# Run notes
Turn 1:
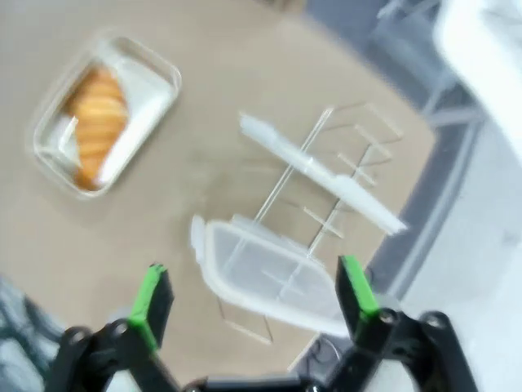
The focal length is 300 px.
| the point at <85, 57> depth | 32.8 cm. |
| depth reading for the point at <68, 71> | 32.4 cm. |
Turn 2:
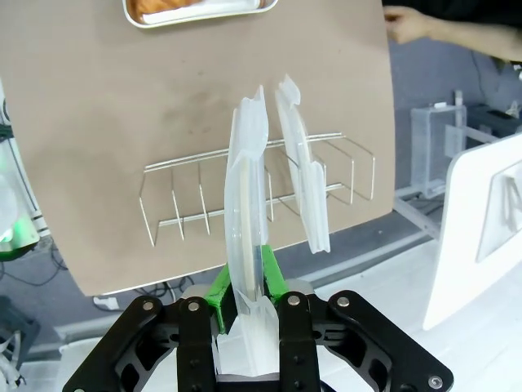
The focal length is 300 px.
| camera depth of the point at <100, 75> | 32.8 cm. |
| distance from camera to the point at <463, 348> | 106.8 cm. |
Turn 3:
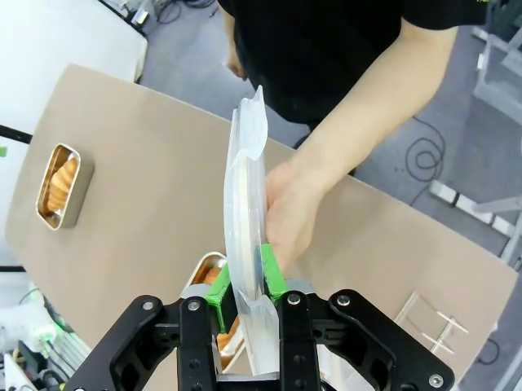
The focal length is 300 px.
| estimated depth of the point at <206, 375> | 7.4 cm. |
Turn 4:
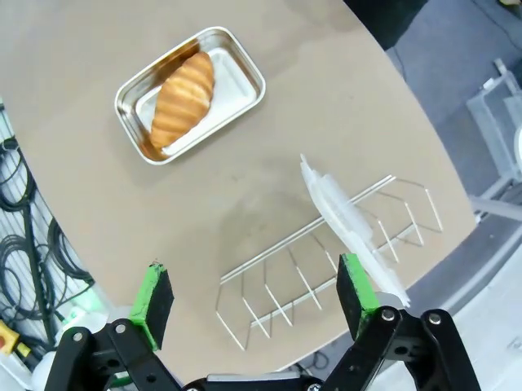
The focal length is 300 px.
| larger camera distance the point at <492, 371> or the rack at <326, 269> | The point at <492, 371>. |
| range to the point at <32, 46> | 38.6 cm. |
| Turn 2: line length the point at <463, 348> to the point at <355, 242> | 90.3 cm. |
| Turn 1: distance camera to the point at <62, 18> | 31.0 cm. |
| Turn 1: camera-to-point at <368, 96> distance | 42.0 cm. |
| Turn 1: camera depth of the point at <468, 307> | 105.4 cm. |
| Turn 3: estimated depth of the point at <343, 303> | 10.4 cm. |
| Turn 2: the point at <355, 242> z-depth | 173.8 cm. |
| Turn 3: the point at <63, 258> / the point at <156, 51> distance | 155.4 cm. |
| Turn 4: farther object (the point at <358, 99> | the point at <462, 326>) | The point at <462, 326>. |
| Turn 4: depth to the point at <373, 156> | 41.6 cm. |
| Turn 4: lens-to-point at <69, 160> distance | 41.4 cm. |
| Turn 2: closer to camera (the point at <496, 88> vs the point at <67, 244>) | The point at <67, 244>. |
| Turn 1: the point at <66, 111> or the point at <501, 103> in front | The point at <66, 111>. |
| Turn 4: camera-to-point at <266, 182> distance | 42.0 cm. |
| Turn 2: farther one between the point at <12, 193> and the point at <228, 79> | The point at <12, 193>. |
